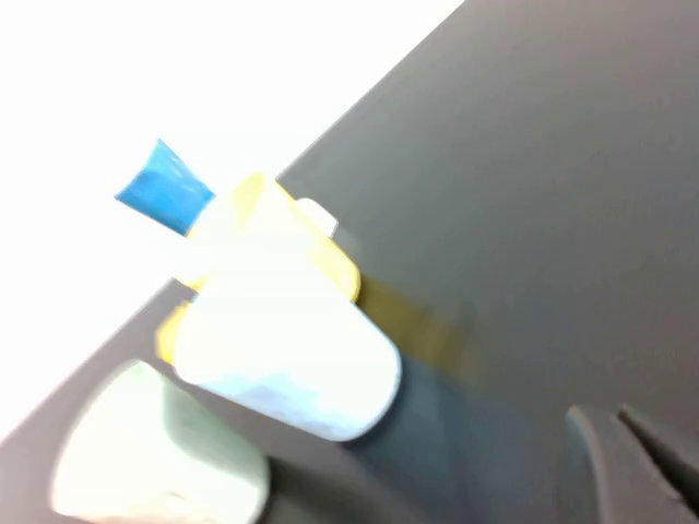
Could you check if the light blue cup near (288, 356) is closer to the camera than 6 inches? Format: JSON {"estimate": false}
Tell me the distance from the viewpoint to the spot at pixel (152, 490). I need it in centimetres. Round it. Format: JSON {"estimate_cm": 28}
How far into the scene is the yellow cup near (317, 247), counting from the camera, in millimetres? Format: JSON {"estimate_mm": 326}
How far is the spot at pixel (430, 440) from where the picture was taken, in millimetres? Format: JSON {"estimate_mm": 249}
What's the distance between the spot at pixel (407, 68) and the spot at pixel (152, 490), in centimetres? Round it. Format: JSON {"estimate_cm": 32}
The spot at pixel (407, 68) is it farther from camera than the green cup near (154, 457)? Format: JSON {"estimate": true}
